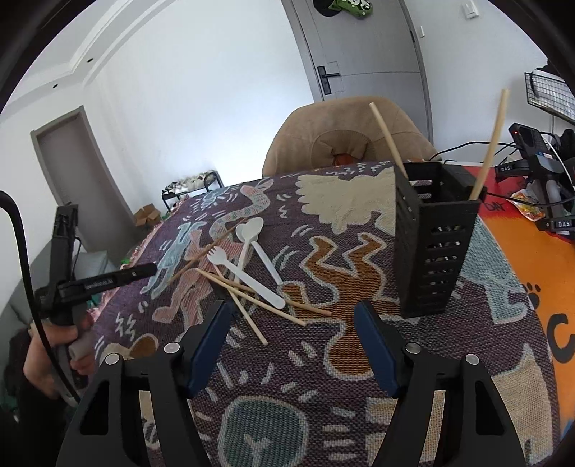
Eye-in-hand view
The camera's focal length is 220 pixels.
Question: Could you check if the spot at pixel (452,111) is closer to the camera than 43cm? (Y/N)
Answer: N

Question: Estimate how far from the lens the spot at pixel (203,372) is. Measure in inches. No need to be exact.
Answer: 3in, roughly.

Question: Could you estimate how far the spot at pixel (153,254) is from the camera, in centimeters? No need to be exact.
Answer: I'd say 43cm.

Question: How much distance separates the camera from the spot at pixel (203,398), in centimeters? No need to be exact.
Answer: Roughly 17cm.

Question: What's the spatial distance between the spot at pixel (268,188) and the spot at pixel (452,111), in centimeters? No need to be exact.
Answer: Roughly 127cm.

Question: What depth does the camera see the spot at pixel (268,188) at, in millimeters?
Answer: That's 510mm.

